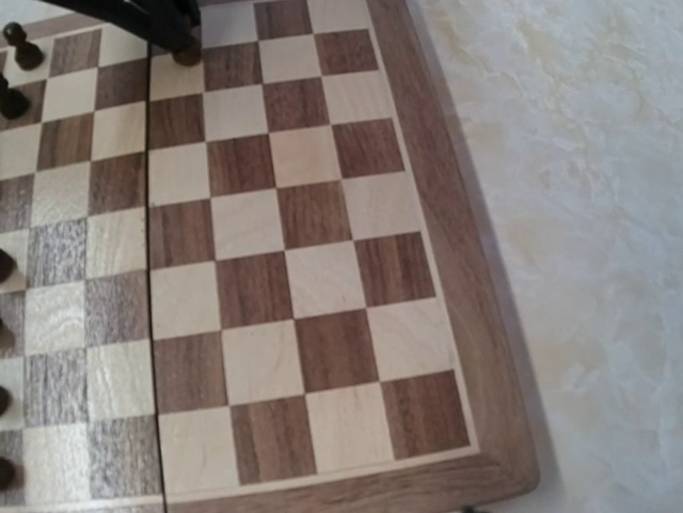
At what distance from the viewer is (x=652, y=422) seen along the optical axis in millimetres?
226

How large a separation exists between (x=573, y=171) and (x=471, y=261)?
9.6cm

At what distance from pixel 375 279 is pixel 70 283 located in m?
0.132

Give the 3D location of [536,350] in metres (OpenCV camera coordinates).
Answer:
(0.092, 0.043, 0.239)

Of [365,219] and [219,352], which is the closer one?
[219,352]

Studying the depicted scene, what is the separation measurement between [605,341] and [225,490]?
0.182 m

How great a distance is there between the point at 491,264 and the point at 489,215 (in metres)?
0.026

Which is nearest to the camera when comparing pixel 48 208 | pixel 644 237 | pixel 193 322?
pixel 193 322

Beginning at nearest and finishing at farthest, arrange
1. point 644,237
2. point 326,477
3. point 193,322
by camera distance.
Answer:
point 326,477 < point 193,322 < point 644,237

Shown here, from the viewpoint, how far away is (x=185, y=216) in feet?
0.774

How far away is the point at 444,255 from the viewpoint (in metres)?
0.230

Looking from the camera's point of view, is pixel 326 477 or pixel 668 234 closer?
pixel 326 477

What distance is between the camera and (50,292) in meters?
0.222

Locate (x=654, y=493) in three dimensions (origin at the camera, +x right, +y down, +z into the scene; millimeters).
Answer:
(144, 106, 213)

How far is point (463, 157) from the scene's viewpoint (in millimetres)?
278

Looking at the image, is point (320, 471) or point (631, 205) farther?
point (631, 205)

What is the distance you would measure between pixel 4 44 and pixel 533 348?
0.335 meters

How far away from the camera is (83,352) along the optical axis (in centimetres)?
21.2

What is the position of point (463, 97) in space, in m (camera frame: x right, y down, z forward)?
(0.071, -0.089, 0.294)

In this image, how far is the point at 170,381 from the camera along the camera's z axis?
20.8 centimetres

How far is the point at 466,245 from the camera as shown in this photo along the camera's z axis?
23.2cm

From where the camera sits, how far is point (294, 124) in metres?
0.256

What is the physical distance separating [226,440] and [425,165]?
14.8 cm
